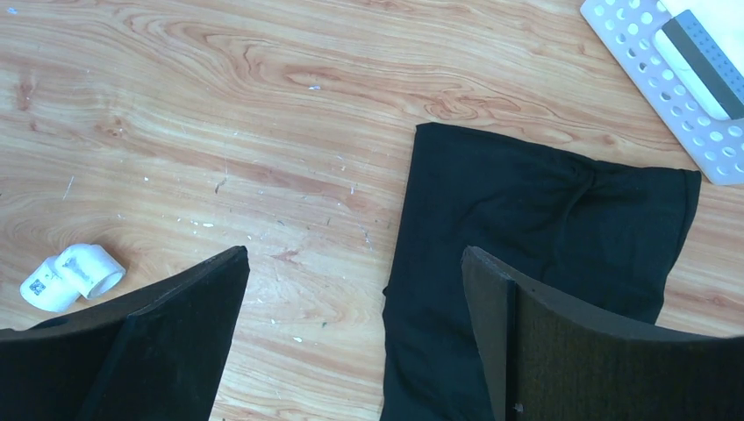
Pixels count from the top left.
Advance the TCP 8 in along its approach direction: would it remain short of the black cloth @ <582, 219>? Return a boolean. False
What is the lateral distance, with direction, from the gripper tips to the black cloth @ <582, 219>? Close to 6.7 in to the right.
